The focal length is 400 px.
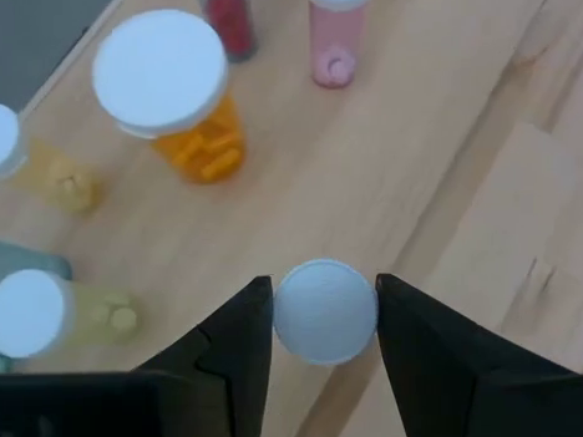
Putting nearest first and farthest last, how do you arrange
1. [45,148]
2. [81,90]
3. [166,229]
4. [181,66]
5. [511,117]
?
[181,66]
[45,148]
[166,229]
[81,90]
[511,117]

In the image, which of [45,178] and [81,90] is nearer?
[45,178]

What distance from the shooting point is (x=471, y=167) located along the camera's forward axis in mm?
235

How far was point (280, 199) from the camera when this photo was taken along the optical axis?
189 millimetres

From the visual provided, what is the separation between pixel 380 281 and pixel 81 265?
0.15 meters

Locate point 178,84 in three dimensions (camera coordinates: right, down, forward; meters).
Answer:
(-0.036, -0.043, 0.130)

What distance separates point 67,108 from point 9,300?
0.12m

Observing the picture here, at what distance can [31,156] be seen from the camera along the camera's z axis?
14.5 cm

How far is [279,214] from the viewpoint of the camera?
0.613 ft

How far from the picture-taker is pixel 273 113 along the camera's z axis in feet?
0.66

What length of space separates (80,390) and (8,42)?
1635 mm

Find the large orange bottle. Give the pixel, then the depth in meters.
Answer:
(182,108), 0.128 meters

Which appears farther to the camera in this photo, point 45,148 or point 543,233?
point 543,233

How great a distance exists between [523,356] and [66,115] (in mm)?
223

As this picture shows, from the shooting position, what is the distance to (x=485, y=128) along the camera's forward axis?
0.790ft

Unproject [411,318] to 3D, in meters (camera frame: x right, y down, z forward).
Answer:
(0.024, 0.020, 0.080)

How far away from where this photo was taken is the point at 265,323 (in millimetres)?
87

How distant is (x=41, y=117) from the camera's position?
0.21m
